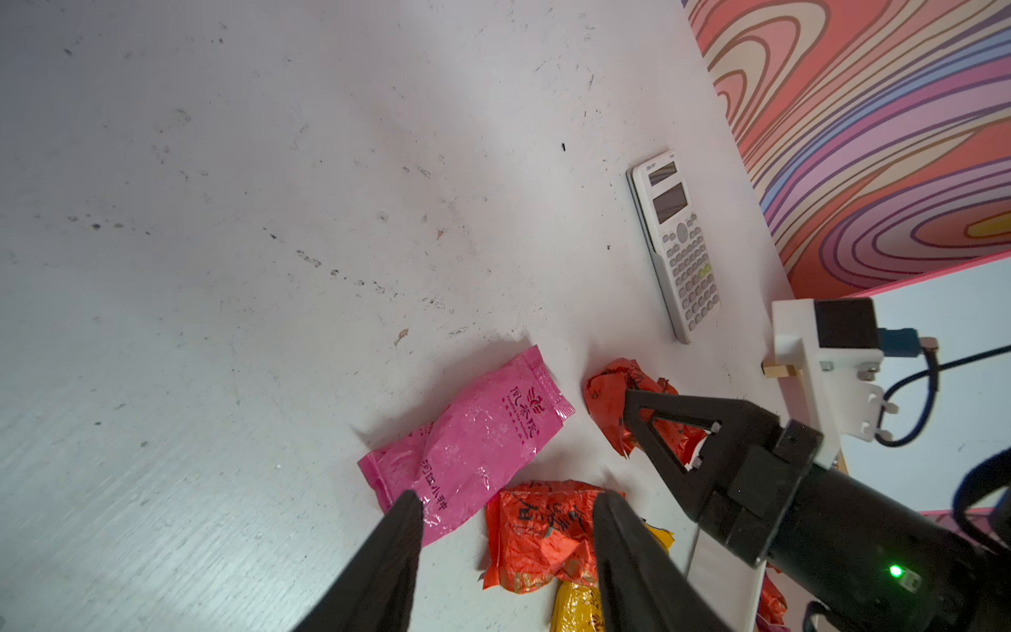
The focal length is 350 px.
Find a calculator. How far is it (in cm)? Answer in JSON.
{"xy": [668, 218], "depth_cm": 34.0}
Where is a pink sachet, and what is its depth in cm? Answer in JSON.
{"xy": [458, 459], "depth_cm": 18.7}
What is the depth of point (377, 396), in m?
0.194
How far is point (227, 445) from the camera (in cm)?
15.7
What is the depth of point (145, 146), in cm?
14.6
